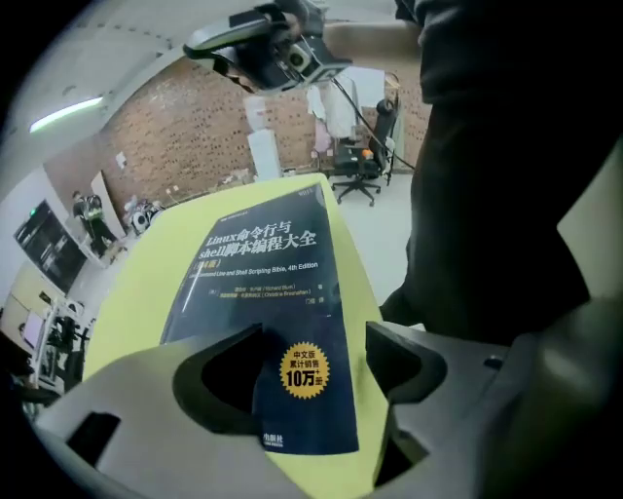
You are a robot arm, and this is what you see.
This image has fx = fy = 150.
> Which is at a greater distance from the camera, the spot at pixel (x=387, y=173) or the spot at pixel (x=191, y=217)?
The spot at pixel (x=387, y=173)
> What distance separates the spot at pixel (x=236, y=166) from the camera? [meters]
2.09 meters
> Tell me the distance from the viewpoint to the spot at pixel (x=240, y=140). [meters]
1.81 meters
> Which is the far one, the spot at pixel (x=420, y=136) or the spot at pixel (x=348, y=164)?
The spot at pixel (x=420, y=136)
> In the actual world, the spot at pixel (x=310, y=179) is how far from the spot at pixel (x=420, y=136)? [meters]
2.86 meters
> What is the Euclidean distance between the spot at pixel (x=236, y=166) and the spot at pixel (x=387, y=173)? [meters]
2.42 meters
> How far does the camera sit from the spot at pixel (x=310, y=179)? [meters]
0.39 meters
